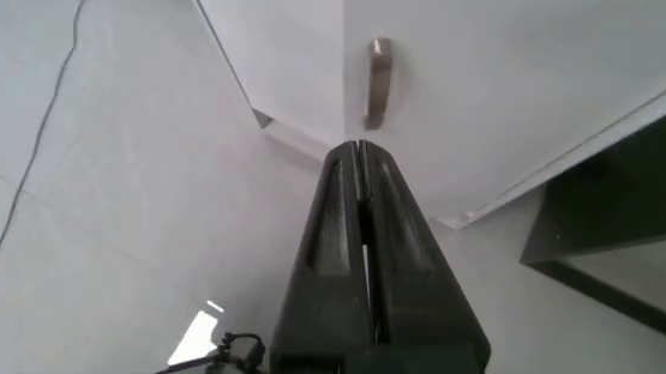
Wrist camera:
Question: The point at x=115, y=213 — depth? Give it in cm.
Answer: 100.8

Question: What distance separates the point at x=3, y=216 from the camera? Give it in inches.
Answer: 40.5

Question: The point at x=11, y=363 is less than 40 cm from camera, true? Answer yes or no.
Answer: No

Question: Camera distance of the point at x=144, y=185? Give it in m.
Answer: 1.022

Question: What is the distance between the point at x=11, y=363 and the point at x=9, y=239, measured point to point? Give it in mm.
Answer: 308

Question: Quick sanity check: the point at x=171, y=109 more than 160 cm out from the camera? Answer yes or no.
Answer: No

